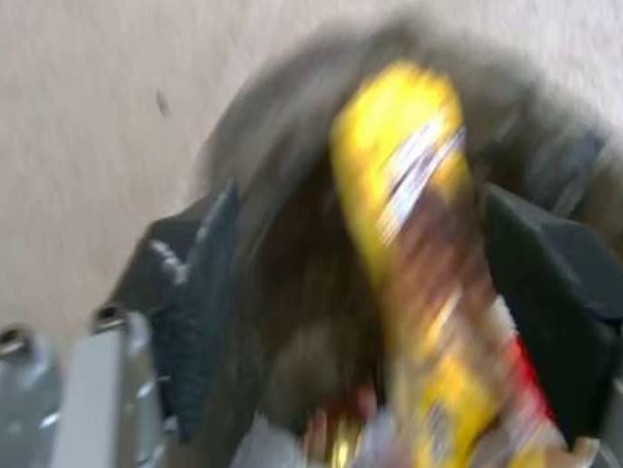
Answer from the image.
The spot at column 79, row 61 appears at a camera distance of 56.7 cm.
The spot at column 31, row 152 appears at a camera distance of 50.9 cm.
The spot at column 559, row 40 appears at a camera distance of 60.3 cm.
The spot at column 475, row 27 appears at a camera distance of 61.1 cm.
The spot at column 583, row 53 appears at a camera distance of 59.5 cm.
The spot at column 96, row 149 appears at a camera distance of 51.4 cm.
